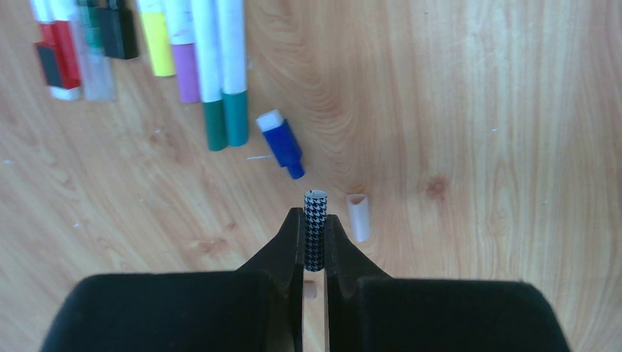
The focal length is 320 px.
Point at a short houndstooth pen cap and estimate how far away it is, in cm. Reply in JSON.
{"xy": [315, 238], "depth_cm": 12.1}
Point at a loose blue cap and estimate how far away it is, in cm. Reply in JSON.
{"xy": [282, 143], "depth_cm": 17.4}
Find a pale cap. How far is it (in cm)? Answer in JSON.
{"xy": [358, 217], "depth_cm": 19.3}
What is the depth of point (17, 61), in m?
0.19
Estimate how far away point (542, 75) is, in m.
0.14
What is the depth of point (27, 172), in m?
0.23
